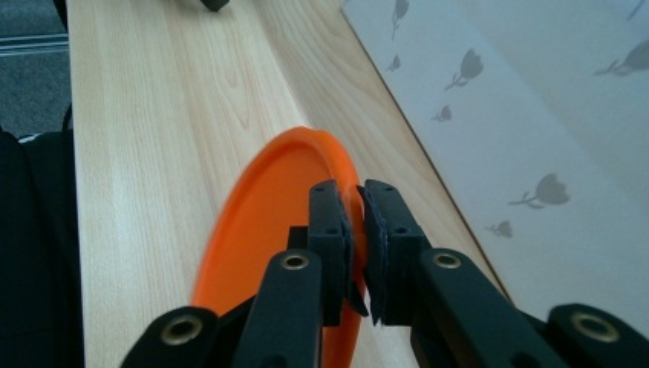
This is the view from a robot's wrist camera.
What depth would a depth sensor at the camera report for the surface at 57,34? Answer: 1131 millimetres
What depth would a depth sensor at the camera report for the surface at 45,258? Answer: 253 millimetres
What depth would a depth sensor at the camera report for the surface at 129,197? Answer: 231 millimetres
